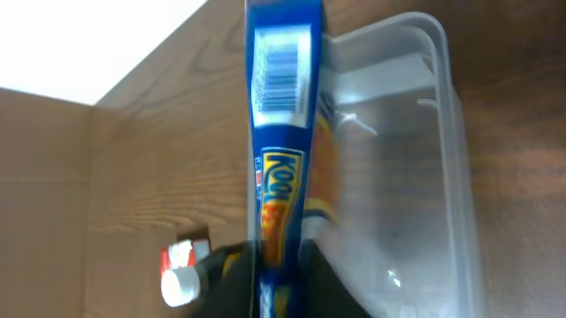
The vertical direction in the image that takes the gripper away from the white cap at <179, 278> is up.
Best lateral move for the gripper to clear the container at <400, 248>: left.
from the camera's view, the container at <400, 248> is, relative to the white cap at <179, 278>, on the right.
